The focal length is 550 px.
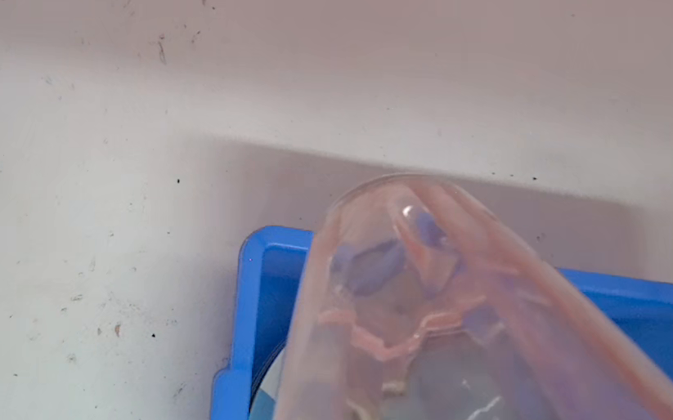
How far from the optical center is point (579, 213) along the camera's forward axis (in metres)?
0.50

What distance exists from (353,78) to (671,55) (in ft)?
0.97

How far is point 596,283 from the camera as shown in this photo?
0.37 meters

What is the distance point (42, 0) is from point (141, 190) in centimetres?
15.6

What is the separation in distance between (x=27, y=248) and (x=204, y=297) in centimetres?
12.8

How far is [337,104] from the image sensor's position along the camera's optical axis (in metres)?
0.45

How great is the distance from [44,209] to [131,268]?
0.238 ft

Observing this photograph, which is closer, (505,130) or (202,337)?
(202,337)

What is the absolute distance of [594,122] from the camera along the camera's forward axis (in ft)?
1.70

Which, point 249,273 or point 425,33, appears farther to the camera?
point 425,33

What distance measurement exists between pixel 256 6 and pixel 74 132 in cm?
17.1

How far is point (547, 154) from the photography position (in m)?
0.50

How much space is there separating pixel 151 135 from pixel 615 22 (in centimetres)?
41.7

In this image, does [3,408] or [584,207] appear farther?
[584,207]

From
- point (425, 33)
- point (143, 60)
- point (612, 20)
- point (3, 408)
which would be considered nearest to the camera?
point (3, 408)

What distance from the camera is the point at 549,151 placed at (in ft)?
1.64

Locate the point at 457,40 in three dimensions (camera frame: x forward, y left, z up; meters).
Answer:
(0.494, -0.094, 0.131)

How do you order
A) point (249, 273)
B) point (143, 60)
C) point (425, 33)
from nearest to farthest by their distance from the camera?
point (249, 273)
point (143, 60)
point (425, 33)

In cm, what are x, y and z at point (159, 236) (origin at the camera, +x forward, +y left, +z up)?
(38.0, 12.9, -1.8)

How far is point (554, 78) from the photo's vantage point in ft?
1.69

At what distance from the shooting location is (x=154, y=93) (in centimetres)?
40.0

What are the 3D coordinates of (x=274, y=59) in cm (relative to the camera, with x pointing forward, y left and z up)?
(43.7, 5.2, 11.0)

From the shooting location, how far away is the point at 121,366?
354 millimetres
